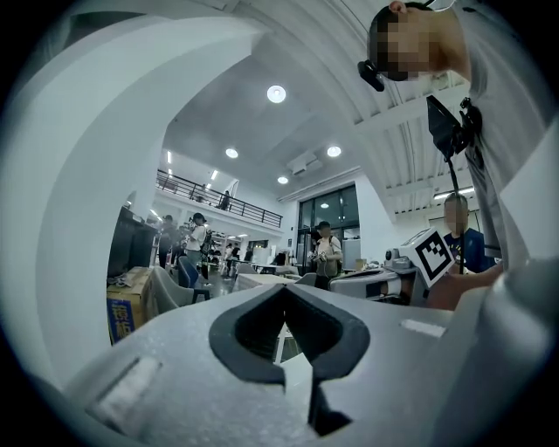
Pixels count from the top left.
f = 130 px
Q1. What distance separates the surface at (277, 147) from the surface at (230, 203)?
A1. about 3.28 m

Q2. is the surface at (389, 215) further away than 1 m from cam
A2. yes

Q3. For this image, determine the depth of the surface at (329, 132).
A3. about 3.97 m

